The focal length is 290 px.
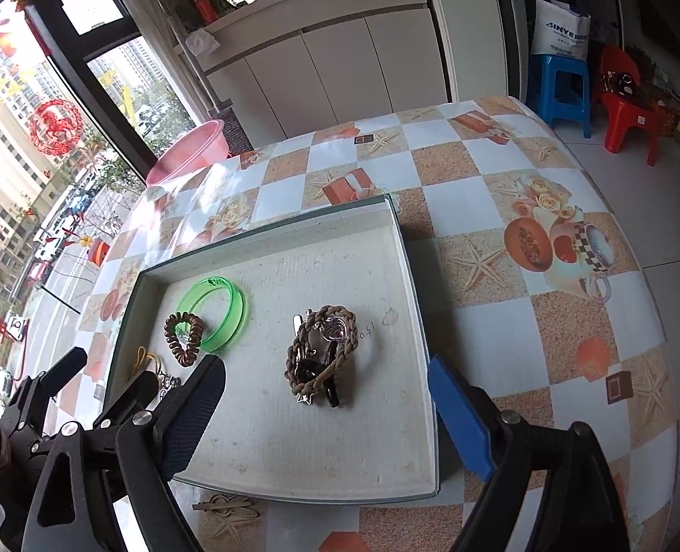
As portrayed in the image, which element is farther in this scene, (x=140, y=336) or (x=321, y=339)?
(x=140, y=336)

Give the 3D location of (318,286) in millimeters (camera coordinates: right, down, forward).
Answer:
(-17, 8, 233)

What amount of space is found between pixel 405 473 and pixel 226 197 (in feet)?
1.240

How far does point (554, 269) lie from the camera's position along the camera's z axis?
6.93 inches

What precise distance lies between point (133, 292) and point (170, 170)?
3.438 ft

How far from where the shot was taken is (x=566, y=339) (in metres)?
0.149

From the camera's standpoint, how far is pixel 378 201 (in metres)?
0.227

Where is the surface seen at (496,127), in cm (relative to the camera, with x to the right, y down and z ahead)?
(19.8, -18.6, 28.5)

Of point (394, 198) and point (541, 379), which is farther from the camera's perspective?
point (394, 198)

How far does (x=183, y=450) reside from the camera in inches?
2.68

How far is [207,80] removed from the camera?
1.044m

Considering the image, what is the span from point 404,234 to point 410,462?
177 mm

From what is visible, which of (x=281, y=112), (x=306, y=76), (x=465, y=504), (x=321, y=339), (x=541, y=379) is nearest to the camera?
(x=465, y=504)

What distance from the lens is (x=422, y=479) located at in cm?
13.4

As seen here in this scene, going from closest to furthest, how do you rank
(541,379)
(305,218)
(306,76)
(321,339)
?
(541,379) < (321,339) < (305,218) < (306,76)

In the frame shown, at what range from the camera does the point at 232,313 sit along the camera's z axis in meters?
0.228

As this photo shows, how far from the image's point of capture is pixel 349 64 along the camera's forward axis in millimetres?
1053

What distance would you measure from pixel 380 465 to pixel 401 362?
0.227 feet

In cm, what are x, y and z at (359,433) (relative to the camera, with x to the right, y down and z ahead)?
(1.4, 9.9, 16.1)

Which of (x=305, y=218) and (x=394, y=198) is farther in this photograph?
(x=394, y=198)

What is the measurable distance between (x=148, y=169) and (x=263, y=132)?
0.652 m

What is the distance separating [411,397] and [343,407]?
45mm

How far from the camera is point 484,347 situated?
169 millimetres
